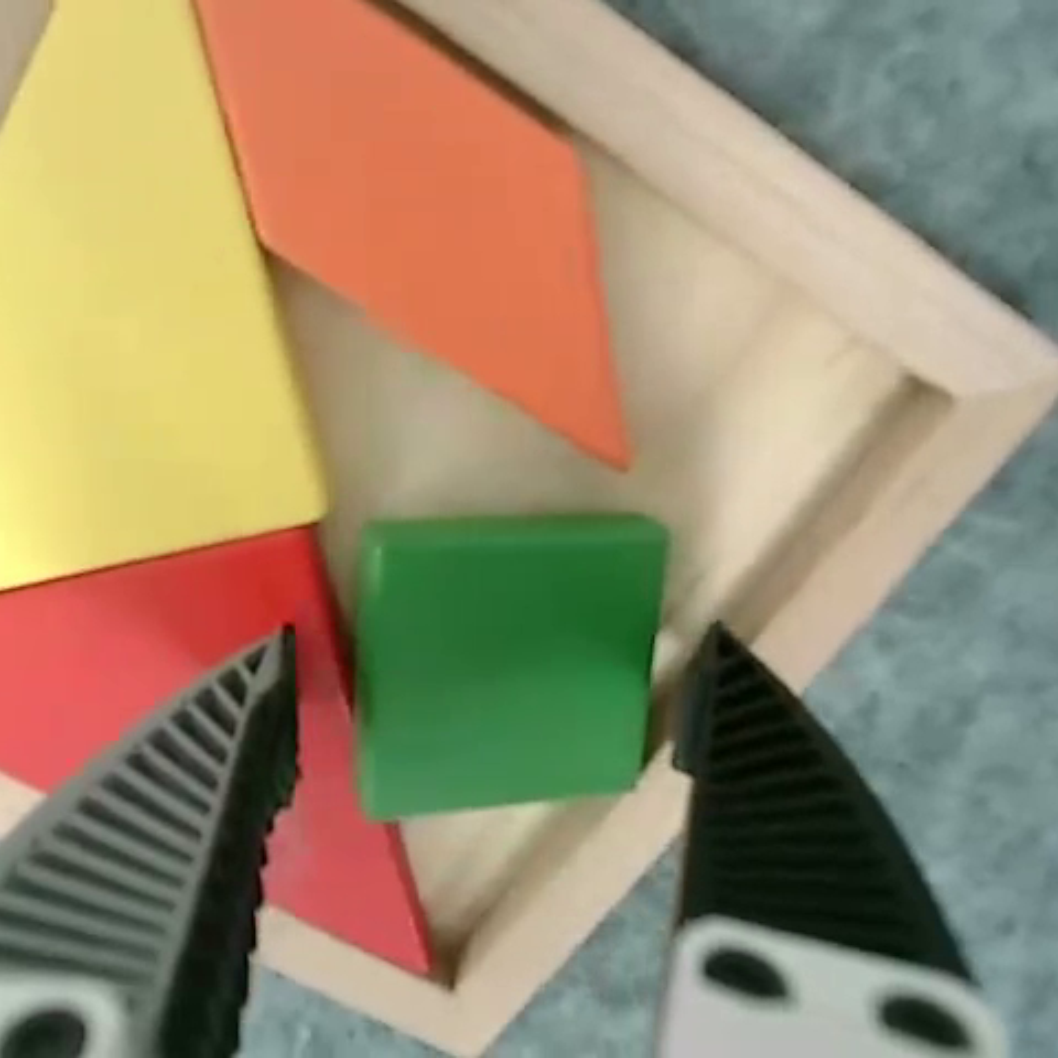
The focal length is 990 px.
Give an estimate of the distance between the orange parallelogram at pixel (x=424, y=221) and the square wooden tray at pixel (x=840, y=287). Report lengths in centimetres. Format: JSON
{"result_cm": 4.6}
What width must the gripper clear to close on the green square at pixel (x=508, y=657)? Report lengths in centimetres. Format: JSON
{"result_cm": 3.6}
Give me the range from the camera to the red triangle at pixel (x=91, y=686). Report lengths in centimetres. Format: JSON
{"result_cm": 12.3}
